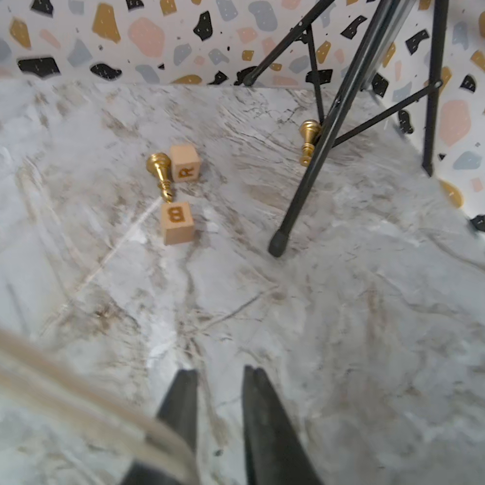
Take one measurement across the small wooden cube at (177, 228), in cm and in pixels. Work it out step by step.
Real size ~ 3.9 cm
Edges: (173, 203), (180, 242)
Size in the image = sqrt((180 - 173)**2 + (242 - 203)**2) = 40 px
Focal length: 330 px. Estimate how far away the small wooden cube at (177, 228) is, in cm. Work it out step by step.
Distance = focal length * real size / size in the image = 330 * 3.9 / 40 = 32.2 cm
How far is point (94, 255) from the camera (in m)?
0.32
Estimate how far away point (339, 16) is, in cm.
56.3
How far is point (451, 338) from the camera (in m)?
0.33
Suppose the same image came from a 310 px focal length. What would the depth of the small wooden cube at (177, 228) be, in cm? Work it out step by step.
Distance = focal length * real size / size in the image = 310 * 3.9 / 40 = 30.2 cm
